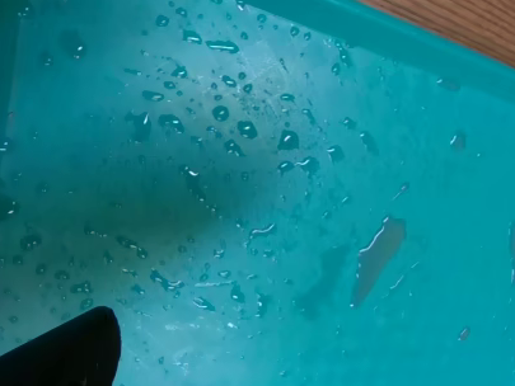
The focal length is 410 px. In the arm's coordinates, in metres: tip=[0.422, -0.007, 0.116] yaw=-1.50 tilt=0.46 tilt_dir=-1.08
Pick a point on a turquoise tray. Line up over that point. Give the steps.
Turquoise tray: at (248, 168)
Spot straight below the gripper: (215, 192)
Error right in the picture ≈ 0.017 m
Error up in the picture ≈ 0.011 m
Picture right, in the arm's axes = (cos(yaw), sin(yaw)) = (cos(-1.50), sin(-1.50)) = (0.071, -0.997)
Picture up, in the arm's axes = (-sin(yaw), cos(yaw)) = (0.997, 0.071)
Move = error right * picture right + error up * picture up = 0.017 * (0.071, -0.997) + 0.011 * (0.997, 0.071) = (0.012, -0.016) m
Target = tip + move = (0.422, -0.007) + (0.012, -0.016) = (0.434, -0.023) m
Distance to move = sqrt(0.012^2 + (-0.016)^2) = 0.02000 m
Lined up before the move (within 0.02 m)? 0.02000 >= 0.02, so no
